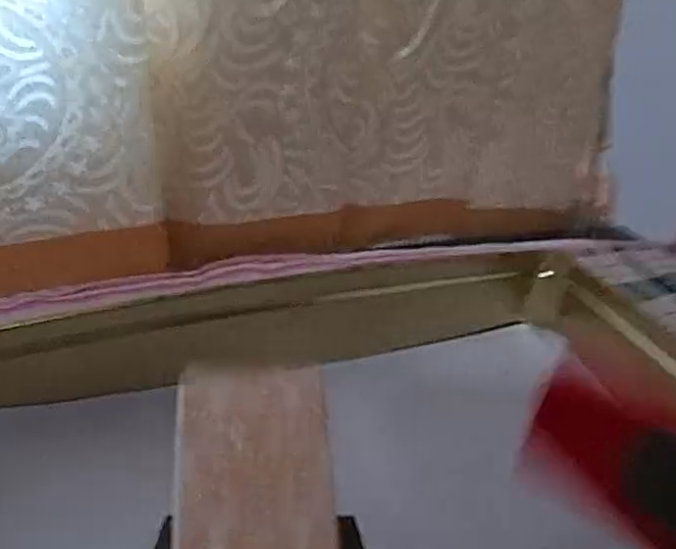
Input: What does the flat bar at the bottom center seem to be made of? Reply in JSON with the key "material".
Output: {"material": "wood"}
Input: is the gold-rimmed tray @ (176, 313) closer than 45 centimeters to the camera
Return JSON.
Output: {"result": true}
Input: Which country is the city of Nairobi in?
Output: Nairobi is in Kenya.
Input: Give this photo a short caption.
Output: Wooden gripper finger over a gold-edged tray
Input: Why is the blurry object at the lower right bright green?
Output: It isn't green; the blurry object at the lower right is red with a dark part.
